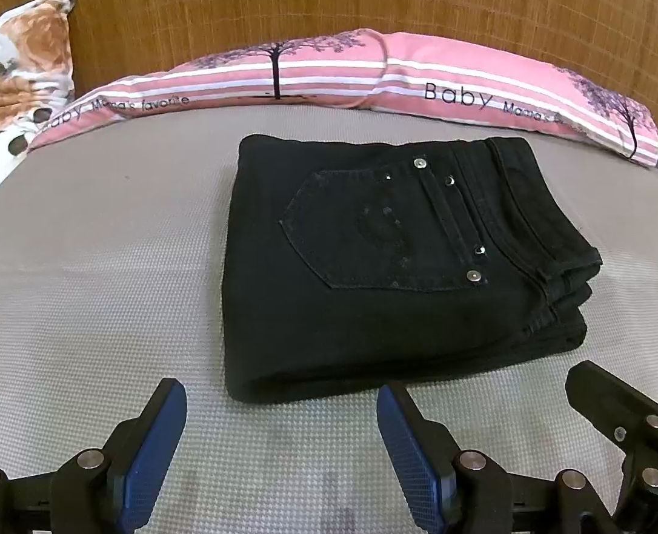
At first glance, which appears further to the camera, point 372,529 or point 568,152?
point 568,152

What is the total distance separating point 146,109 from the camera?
0.458 meters

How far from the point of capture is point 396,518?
160 millimetres

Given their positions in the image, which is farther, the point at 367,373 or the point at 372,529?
the point at 367,373

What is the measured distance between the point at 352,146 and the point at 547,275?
0.609 feet

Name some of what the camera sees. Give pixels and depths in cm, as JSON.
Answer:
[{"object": "grey woven-textured mattress", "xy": [65, 315], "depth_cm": 23.5}, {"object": "black denim pants", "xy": [398, 266], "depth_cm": 24.0}]

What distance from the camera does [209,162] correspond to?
1.237 feet

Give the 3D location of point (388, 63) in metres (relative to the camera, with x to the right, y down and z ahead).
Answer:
(0.083, -0.258, 0.422)

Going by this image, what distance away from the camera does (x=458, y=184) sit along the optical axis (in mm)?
279

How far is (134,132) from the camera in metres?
0.438

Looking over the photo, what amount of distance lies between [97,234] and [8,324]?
121 millimetres

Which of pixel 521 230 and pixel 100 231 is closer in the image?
pixel 521 230

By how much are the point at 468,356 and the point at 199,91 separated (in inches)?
17.95

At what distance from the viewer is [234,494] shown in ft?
0.539

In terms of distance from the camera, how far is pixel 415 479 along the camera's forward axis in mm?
78

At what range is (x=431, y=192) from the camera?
0.278 meters

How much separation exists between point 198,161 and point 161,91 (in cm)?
17.4

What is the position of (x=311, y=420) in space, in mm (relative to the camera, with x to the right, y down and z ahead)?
(-9, 86, 198)
